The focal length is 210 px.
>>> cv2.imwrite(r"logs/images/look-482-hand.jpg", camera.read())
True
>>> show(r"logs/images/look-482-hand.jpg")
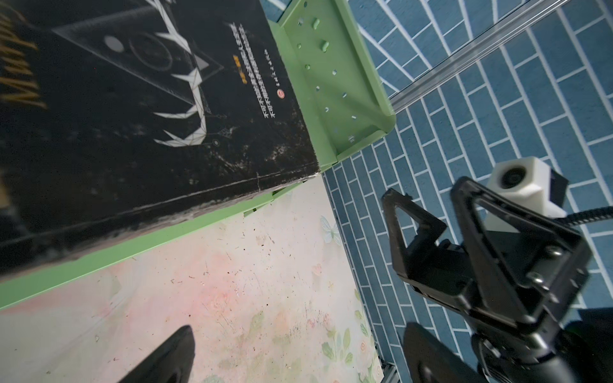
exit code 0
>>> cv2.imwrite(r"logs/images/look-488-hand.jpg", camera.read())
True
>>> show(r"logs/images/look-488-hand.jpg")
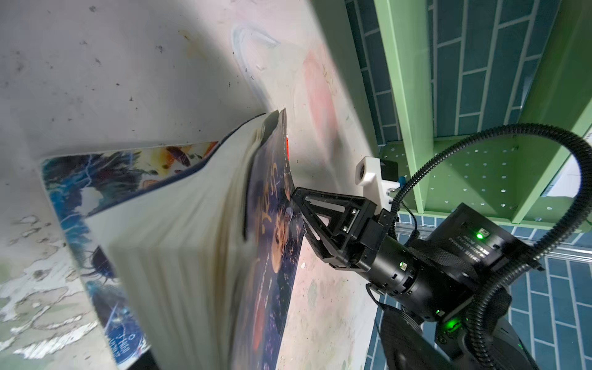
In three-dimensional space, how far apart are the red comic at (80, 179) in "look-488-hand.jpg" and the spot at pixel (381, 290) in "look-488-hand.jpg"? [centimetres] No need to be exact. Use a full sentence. As the crow flies, the red comic at (80, 179) in "look-488-hand.jpg" to the spot at pixel (381, 290) in "look-488-hand.jpg" is 25 cm.
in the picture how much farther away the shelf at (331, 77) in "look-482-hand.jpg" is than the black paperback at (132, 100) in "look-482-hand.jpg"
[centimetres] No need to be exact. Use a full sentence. The shelf at (331, 77) in "look-482-hand.jpg" is farther from the camera than the black paperback at (132, 100) in "look-482-hand.jpg" by 19 cm.
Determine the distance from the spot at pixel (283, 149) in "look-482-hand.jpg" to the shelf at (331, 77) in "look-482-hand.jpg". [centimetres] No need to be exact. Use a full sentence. The straight-line distance between the spot at pixel (283, 149) in "look-482-hand.jpg" and the shelf at (331, 77) in "look-482-hand.jpg" is 19 cm.
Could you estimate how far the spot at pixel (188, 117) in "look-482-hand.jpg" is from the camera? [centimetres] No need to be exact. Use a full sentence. Relative to the camera, the spot at pixel (188, 117) in "look-482-hand.jpg" sits at a depth of 11 cm.
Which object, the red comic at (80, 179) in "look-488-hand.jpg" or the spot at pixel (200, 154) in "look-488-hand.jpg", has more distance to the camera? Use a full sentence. Ranking the red comic at (80, 179) in "look-488-hand.jpg" and the spot at pixel (200, 154) in "look-488-hand.jpg" by depth, the farther comes out as the spot at pixel (200, 154) in "look-488-hand.jpg".
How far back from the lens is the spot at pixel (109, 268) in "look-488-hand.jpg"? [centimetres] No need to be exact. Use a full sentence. From where the picture was taken, the spot at pixel (109, 268) in "look-488-hand.jpg" is about 13 cm away.
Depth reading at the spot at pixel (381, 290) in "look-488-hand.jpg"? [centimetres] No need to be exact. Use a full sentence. The depth of the spot at pixel (381, 290) in "look-488-hand.jpg" is 21 cm.
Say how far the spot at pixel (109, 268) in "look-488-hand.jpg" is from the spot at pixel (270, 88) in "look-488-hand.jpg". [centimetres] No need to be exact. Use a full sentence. The spot at pixel (109, 268) in "look-488-hand.jpg" and the spot at pixel (270, 88) in "look-488-hand.jpg" are 22 cm apart.
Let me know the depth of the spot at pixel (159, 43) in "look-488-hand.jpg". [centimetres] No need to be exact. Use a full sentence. Seen from the camera, the spot at pixel (159, 43) in "look-488-hand.jpg" lies at a depth of 15 cm.
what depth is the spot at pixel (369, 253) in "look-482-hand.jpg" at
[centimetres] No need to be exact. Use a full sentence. The spot at pixel (369, 253) in "look-482-hand.jpg" sits 74 cm from the camera.
